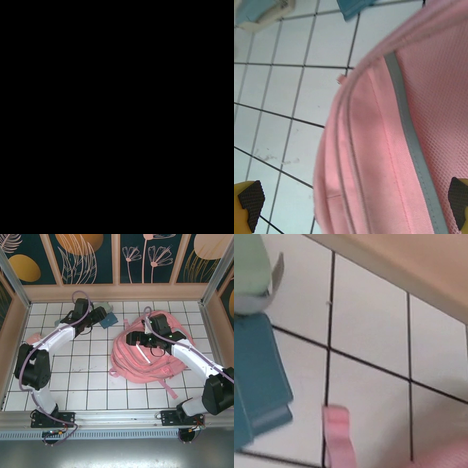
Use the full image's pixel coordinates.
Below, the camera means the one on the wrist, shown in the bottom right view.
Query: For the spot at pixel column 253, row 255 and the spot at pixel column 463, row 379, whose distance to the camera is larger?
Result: the spot at pixel column 463, row 379
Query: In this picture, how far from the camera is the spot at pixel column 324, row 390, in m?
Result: roughly 0.33 m
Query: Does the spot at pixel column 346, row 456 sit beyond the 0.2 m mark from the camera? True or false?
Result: true
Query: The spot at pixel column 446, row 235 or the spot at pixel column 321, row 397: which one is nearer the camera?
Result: the spot at pixel column 321, row 397
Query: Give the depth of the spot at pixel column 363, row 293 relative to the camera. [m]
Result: roughly 0.40 m
